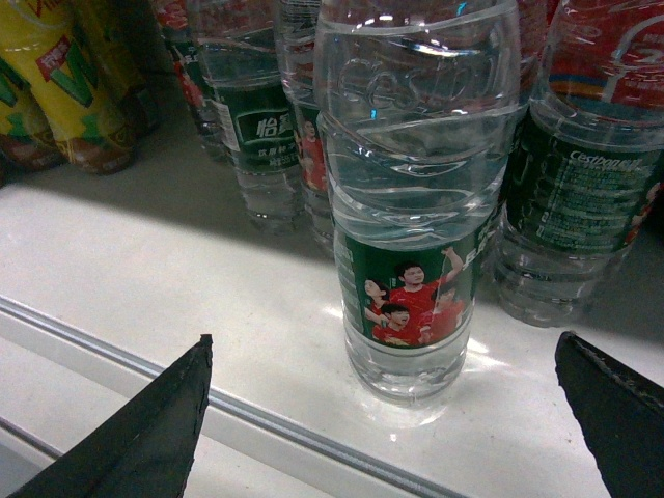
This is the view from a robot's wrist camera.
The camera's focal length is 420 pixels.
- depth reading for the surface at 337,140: 12.3 cm.
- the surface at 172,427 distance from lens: 7.9 cm.
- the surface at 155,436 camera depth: 7.3 cm.
